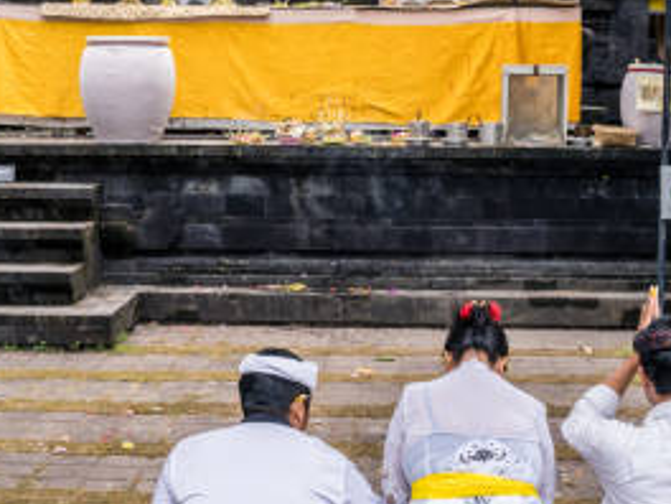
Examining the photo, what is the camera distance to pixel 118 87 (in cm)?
1104

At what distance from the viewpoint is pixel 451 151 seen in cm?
1085

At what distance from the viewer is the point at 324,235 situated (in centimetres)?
1104

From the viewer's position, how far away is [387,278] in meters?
11.0

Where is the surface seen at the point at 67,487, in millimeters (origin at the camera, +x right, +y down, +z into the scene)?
(-1374, 1205, 6452)

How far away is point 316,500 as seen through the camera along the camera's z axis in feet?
14.0

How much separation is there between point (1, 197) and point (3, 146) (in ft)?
1.67

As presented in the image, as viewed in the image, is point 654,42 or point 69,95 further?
point 654,42

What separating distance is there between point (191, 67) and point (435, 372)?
4.84m

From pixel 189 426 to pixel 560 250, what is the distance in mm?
4551

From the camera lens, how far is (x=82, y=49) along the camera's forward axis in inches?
490

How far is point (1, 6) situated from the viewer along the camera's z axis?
12399mm

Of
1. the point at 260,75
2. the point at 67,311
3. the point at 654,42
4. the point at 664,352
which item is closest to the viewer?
the point at 664,352

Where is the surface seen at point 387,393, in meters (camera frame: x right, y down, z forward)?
(0.34, 0.93, 8.40)

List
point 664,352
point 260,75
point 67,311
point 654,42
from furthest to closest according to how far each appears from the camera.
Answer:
point 654,42 → point 260,75 → point 67,311 → point 664,352

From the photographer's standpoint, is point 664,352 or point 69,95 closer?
point 664,352

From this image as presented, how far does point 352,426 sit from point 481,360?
9.90 feet

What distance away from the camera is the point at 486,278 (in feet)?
36.0

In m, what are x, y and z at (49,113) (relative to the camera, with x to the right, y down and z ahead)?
(-2.85, -1.38, 12.61)

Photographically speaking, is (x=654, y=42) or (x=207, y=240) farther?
(x=654, y=42)

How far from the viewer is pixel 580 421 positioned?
4.44 m

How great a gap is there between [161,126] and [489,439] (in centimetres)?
743

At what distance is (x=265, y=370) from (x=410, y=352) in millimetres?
5316
